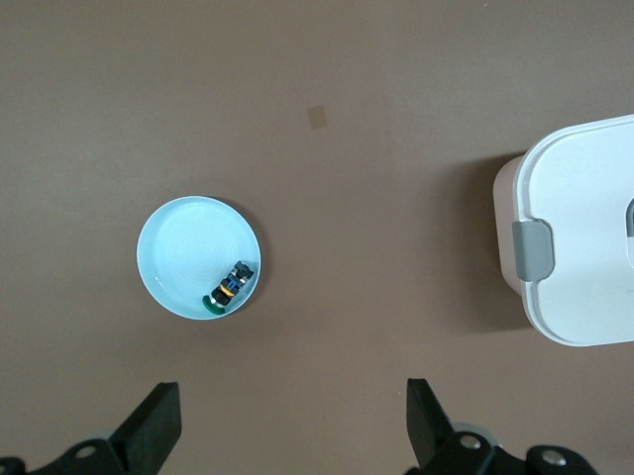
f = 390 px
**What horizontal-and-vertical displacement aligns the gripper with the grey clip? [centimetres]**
Translate 24 centimetres right and 3 centimetres up.

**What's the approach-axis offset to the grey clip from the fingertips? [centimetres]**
Around 24 centimetres forward.

